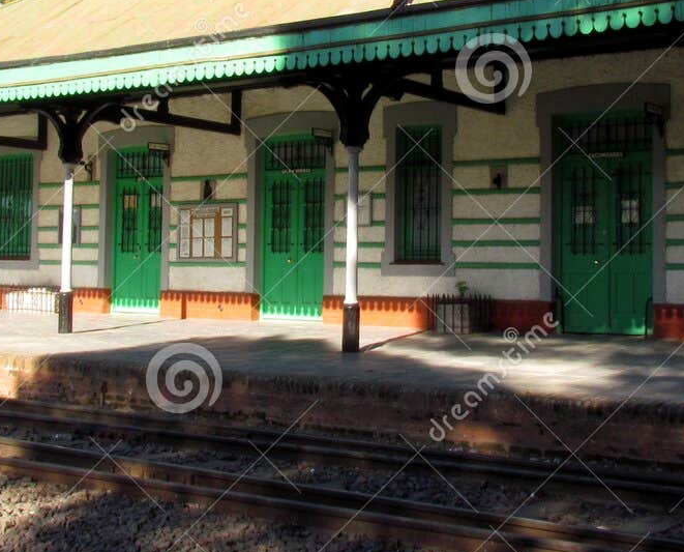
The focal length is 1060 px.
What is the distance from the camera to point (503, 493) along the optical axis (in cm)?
655

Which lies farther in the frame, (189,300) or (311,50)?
(189,300)

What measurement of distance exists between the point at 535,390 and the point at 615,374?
1.38 metres

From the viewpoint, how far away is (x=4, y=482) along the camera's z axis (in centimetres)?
691

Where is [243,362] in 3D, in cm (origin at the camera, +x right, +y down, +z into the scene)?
(-96, 84, 1034)

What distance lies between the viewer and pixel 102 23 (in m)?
19.1

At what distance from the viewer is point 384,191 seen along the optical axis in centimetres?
1420

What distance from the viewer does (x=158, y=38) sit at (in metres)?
16.8

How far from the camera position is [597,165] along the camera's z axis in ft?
41.9

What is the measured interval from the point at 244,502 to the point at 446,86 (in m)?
9.09

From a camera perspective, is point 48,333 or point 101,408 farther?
point 48,333

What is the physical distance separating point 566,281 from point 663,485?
668 centimetres

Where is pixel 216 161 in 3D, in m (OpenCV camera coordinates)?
(-1.88, -1.73, 15.82)

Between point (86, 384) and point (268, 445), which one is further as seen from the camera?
point (86, 384)

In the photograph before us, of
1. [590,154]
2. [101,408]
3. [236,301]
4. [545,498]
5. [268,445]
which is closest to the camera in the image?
[545,498]

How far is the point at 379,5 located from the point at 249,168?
9.83 ft

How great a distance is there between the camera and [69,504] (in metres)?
6.24

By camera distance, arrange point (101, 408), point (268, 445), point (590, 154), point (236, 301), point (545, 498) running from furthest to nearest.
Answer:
point (236, 301), point (590, 154), point (101, 408), point (268, 445), point (545, 498)

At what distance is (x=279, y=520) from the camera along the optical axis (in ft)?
19.2

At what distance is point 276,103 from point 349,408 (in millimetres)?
7336

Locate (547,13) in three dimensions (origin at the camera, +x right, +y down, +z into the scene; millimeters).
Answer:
(1817, -2313, 9275)

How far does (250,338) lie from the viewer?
12.9 metres

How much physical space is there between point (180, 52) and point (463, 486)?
6840 mm
